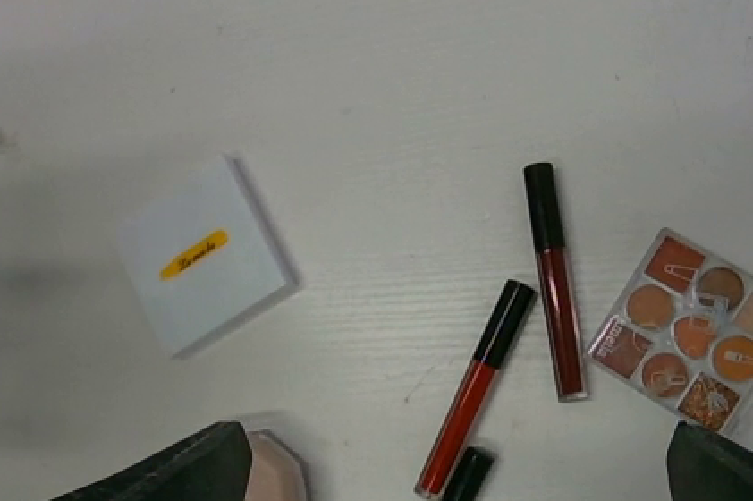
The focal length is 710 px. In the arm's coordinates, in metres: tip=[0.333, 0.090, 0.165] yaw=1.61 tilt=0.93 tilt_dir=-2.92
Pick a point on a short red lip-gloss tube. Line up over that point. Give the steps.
Short red lip-gloss tube: at (473, 467)
Where the gripper would land: (547, 405)
Gap right in the picture: about -0.031 m
Gap up in the picture: about -0.026 m
Picture right, in the arm's axes = (cos(yaw), sin(yaw)) = (cos(1.61), sin(1.61)) = (-0.039, 0.999)
Picture up, in the arm's axes = (-sin(yaw), cos(yaw)) = (-0.999, -0.039)
Move = gap right * picture right + gap up * picture up = -0.031 * (-0.039, 0.999) + (-0.026) * (-0.999, -0.039) = (0.027, -0.030) m
Goal = tip + move = (0.333, 0.090) + (0.027, -0.030) = (0.360, 0.060) m
Length of the move = sqrt(0.027^2 + (-0.030)^2) = 0.040 m
Lined up already (within 0.02 m)? 0.040 >= 0.02, so no
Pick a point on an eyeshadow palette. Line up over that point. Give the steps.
Eyeshadow palette: at (696, 331)
Where the gripper would land: (547, 405)
Gap right in the picture: about 0.062 m
Gap up in the picture: about 0.032 m
Picture right, in the arm's axes = (cos(yaw), sin(yaw)) = (cos(1.61), sin(1.61)) = (-0.039, 0.999)
Picture up, in the arm's axes = (-sin(yaw), cos(yaw)) = (-0.999, -0.039)
Move = gap right * picture right + gap up * picture up = 0.062 * (-0.039, 0.999) + 0.032 * (-0.999, -0.039) = (-0.034, 0.061) m
Goal = tip + move = (0.333, 0.090) + (-0.034, 0.061) = (0.299, 0.151) m
Length of the move = sqrt((-0.034)^2 + 0.061^2) = 0.070 m
Lined up already (within 0.02 m)? 0.070 >= 0.02, so no
